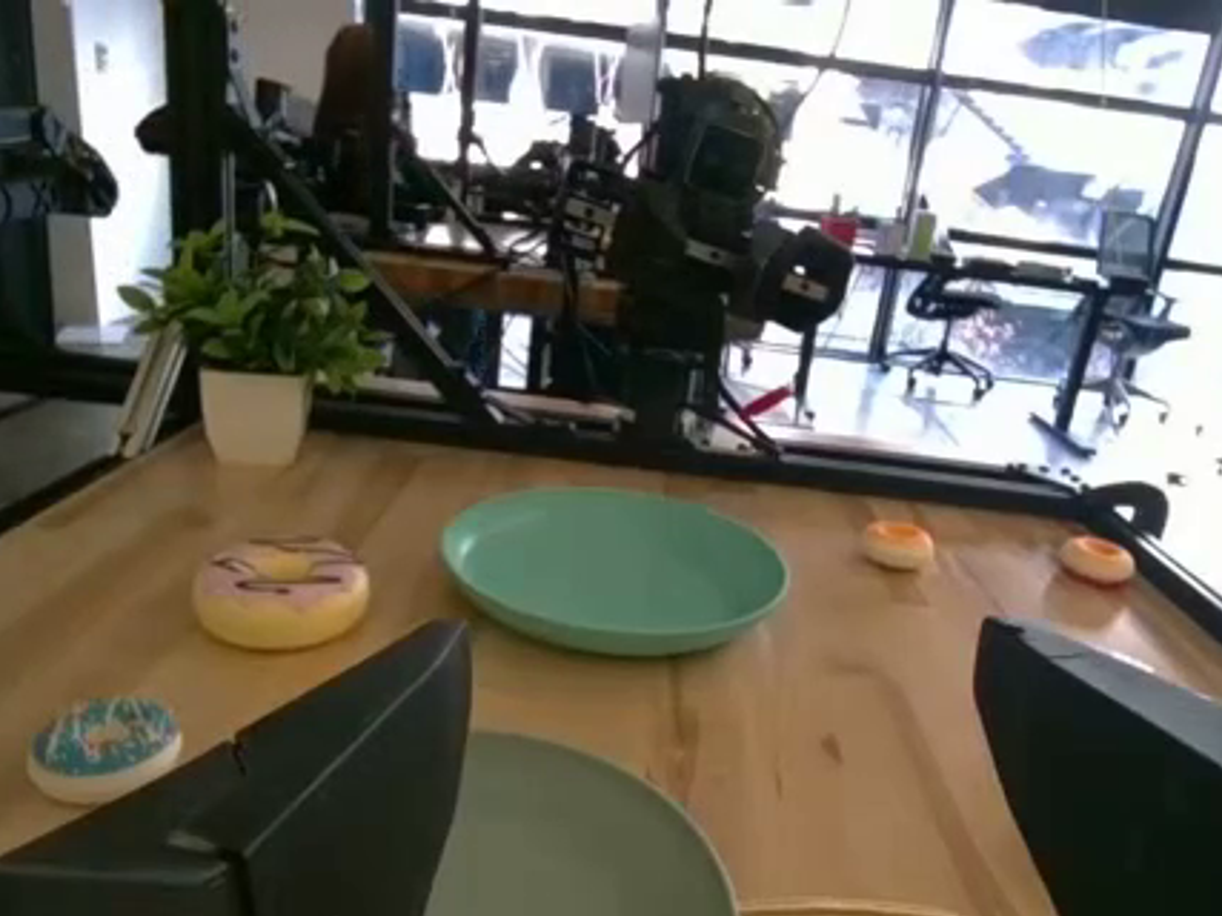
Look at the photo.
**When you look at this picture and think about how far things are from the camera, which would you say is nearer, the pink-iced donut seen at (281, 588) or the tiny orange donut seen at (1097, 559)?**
pink-iced donut

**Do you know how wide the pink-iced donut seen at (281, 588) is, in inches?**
3.1

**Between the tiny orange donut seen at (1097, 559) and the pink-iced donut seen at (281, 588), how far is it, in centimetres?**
52.6

